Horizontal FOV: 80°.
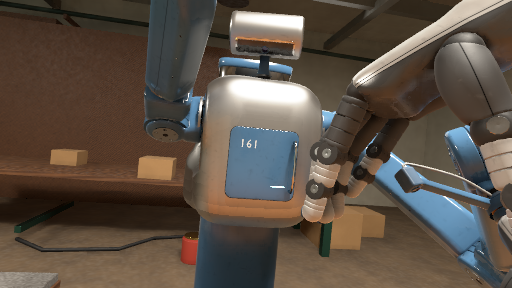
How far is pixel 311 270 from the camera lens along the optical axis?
3.283m

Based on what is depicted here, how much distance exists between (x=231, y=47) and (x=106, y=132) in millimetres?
5214

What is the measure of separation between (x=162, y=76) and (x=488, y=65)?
567 mm

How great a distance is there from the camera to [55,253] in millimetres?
3097

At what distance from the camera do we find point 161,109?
72.6 centimetres

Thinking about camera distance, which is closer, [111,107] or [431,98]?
[431,98]

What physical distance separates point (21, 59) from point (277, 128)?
6.062 meters

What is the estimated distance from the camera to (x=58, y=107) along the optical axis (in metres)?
5.249

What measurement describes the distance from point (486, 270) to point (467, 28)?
0.579 meters

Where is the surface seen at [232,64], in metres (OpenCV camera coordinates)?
(-0.077, -0.261, 1.007)

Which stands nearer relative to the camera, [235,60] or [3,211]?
[235,60]

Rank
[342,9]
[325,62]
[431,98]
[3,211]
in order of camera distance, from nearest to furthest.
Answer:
1. [431,98]
2. [3,211]
3. [342,9]
4. [325,62]

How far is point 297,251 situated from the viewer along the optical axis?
3839mm

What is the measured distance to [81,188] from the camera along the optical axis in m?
5.333

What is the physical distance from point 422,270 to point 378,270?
58.5 cm

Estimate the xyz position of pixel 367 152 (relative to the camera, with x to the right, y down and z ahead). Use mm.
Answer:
(125, 10, 344)

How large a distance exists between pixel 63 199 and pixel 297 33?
578.1 cm

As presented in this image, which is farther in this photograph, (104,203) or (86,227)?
(104,203)

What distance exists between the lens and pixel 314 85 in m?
7.513

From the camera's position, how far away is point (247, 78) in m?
0.815

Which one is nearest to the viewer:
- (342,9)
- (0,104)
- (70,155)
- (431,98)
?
(431,98)

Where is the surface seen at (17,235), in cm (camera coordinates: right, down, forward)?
(-271.0, 104.0, 348.4)

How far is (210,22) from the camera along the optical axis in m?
0.565
